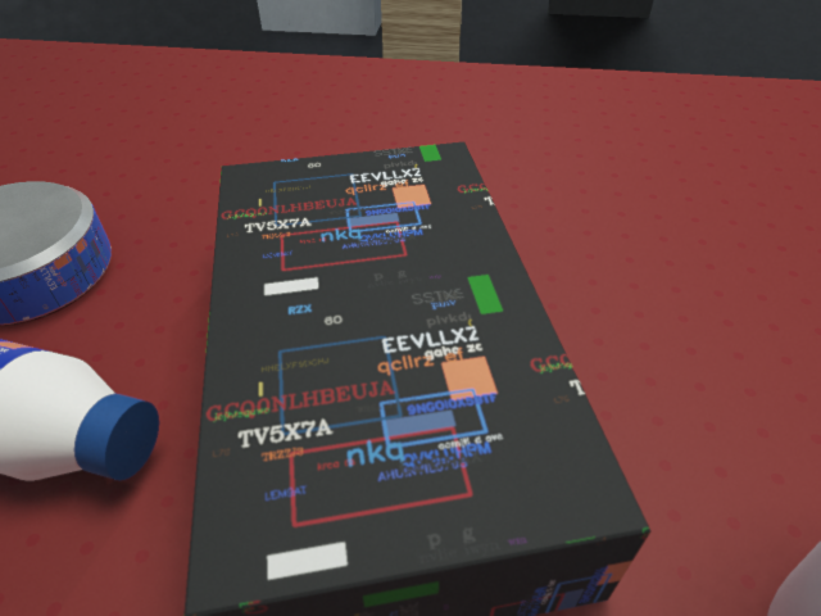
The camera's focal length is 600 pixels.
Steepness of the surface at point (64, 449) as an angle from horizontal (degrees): 67
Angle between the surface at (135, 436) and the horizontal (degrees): 90
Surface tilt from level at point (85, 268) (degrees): 90
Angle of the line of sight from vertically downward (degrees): 45
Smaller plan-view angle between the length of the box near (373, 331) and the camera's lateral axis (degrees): 80
